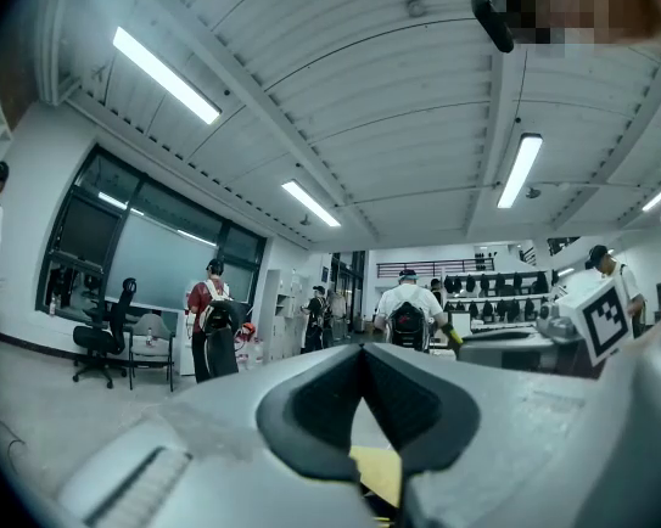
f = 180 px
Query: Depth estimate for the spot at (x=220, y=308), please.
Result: About 761 mm.
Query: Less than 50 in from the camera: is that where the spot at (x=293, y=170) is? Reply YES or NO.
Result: NO
